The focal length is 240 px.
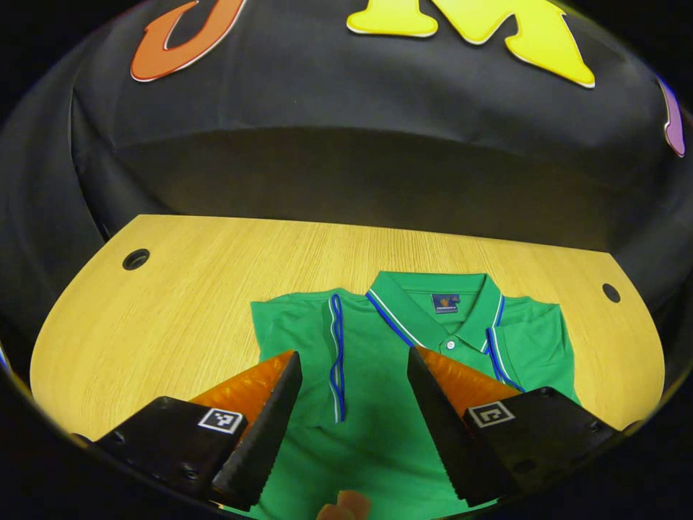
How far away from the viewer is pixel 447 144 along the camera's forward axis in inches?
9.12

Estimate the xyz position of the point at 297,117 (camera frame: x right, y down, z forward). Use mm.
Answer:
(-61, -197, 227)

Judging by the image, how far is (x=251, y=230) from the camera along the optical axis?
365mm

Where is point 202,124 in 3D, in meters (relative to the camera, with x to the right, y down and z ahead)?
(-0.209, -0.221, 0.229)

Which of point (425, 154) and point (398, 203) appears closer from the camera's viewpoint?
point (425, 154)

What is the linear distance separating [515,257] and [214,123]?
0.533 m

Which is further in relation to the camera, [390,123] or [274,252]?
[274,252]

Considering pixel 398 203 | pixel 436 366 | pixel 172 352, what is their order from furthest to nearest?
1. pixel 398 203
2. pixel 172 352
3. pixel 436 366

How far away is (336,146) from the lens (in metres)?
0.258

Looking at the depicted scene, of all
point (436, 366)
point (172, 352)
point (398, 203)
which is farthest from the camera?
point (398, 203)

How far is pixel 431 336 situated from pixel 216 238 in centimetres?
36.3

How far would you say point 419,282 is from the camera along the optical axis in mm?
278

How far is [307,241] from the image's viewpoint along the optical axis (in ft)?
1.133

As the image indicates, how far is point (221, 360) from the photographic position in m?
0.214

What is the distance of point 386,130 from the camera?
23.0 centimetres

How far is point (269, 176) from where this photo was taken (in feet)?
0.994

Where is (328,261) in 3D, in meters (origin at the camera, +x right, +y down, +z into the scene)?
(-0.025, 0.003, 0.317)

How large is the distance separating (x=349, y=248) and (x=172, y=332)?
0.292 meters

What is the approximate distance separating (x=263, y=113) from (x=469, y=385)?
1.151 feet

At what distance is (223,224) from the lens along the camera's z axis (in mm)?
376

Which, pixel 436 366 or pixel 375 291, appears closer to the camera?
pixel 436 366

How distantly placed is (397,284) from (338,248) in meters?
0.108

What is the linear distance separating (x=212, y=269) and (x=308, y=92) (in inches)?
11.89
